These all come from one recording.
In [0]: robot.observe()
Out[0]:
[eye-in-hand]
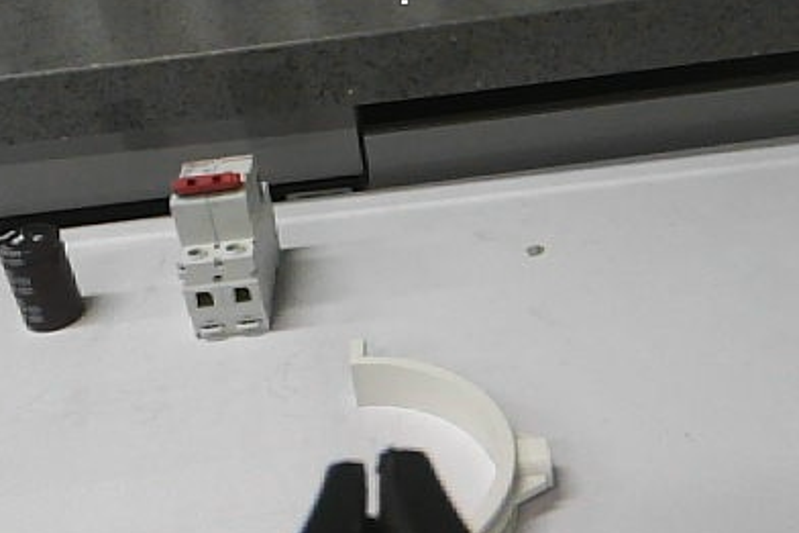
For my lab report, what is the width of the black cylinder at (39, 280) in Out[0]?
3.0 cm
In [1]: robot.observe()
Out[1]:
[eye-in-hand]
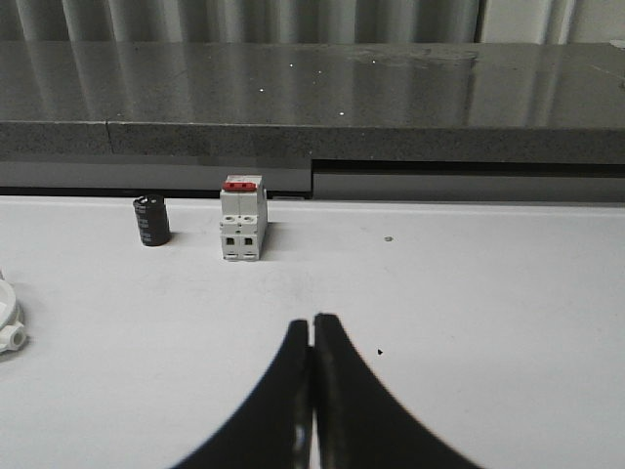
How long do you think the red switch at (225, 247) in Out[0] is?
8.5 cm
